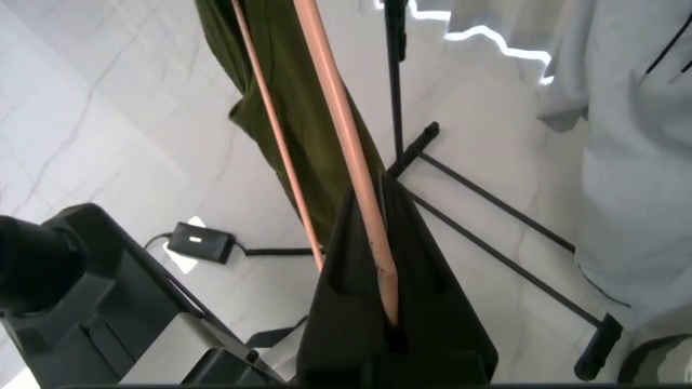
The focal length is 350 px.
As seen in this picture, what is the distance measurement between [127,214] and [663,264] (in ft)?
4.775

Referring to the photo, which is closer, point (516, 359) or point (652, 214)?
point (652, 214)

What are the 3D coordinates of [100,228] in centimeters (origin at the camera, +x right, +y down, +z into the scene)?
(-28.0, 4.0, 39.5)

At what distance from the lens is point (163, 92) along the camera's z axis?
1.528 meters

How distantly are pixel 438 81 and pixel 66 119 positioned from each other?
5.285ft

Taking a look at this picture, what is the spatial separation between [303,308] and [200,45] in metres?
1.331

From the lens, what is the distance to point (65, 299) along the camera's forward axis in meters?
0.356

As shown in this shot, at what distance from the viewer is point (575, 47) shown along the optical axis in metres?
0.579

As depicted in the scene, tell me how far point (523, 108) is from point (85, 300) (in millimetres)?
1322

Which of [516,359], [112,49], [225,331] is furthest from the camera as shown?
[112,49]

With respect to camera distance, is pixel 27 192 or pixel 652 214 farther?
pixel 27 192

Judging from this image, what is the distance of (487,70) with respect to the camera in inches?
52.34

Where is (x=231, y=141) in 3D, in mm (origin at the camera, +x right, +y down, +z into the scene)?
(-436, -205, 1354)

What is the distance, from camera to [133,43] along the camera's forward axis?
1714 mm

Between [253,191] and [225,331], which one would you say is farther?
[253,191]

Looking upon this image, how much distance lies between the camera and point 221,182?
127.2 cm

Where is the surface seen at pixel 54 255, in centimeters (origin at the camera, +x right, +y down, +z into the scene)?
(-29.3, 6.3, 34.8)

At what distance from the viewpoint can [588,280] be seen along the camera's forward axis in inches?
26.61

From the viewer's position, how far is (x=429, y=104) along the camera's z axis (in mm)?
1310

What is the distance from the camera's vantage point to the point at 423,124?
50.16 inches

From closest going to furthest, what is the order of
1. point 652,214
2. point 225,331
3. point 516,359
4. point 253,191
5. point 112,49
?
point 225,331, point 652,214, point 516,359, point 253,191, point 112,49

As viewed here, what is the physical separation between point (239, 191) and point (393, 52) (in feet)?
2.433

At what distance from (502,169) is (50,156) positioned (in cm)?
177.6
